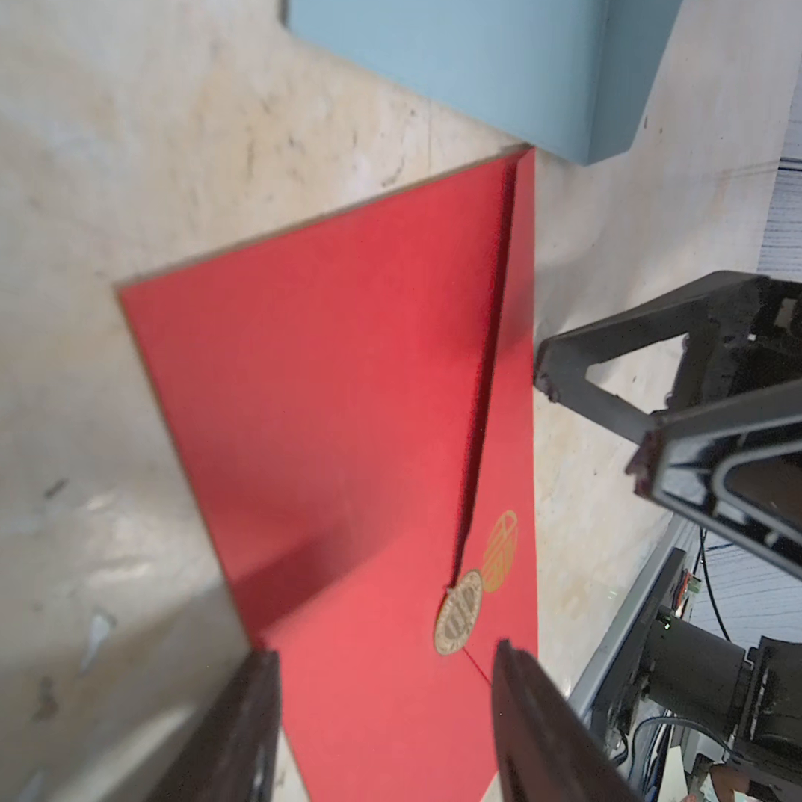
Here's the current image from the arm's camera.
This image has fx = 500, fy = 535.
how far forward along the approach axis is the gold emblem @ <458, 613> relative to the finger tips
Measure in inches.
The gold emblem @ <458, 613>: 1.6 inches.
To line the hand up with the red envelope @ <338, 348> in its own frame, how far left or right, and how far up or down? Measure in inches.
You'd move 0.2 inches left and 2.1 inches up.
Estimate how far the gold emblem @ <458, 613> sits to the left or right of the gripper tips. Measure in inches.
Maybe 1.0 inches right.
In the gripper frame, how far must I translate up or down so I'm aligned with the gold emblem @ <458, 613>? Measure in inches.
You'd move 1.4 inches down.
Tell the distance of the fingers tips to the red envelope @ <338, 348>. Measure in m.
Distance is 0.056 metres.
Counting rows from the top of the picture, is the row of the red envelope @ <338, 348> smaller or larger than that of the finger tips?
The row number is smaller for the red envelope @ <338, 348>.
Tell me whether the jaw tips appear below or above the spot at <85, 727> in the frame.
In the frame, the jaw tips are above the spot at <85, 727>.
